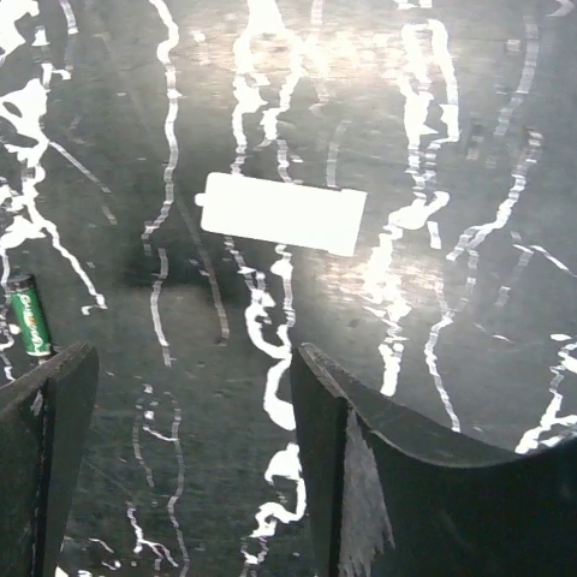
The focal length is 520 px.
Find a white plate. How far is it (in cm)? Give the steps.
Pixel: (284, 213)
Edge pixels: (195, 197), (360, 225)
Apparent size = sqrt((360 - 195)^2 + (225 - 197)^2) = 167 px
Actual size ≈ 6.8 cm
Depth = focal length * actual size / apparent size = 520 * 6.8 / 167 = 21.2 cm
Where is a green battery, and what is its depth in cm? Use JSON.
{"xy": [29, 315], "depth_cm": 23.1}
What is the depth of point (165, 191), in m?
0.21
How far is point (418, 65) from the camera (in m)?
0.20
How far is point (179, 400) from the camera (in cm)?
24.3
